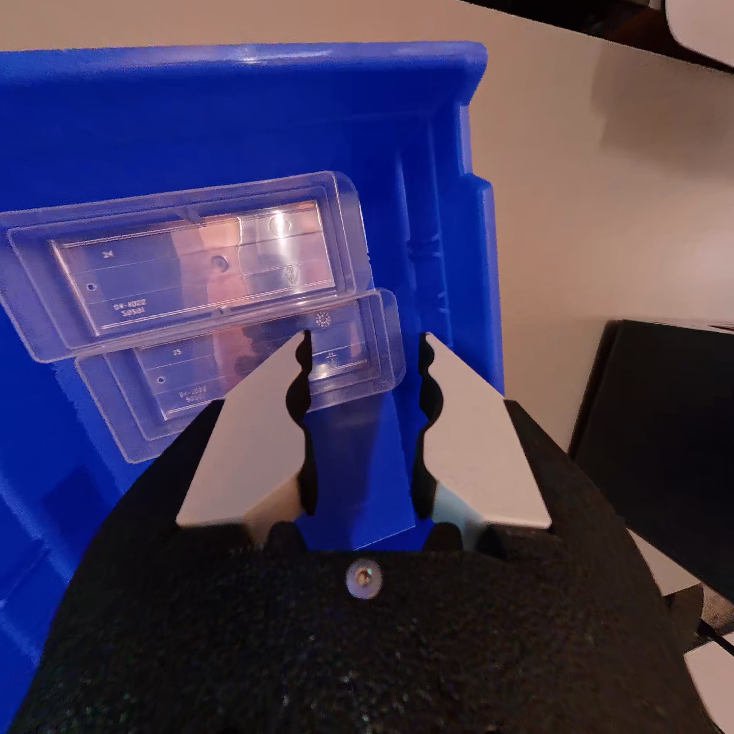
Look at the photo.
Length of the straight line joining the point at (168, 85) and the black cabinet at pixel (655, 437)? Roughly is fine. 13 inches
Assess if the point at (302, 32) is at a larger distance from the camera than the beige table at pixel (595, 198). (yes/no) no
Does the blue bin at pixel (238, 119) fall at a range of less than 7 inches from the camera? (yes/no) yes
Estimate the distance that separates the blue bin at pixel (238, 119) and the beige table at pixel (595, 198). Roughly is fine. 10 inches
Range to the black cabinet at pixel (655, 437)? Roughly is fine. 9 inches
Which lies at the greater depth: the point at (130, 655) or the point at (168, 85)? the point at (168, 85)
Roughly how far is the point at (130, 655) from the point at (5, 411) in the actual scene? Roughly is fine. 6 inches
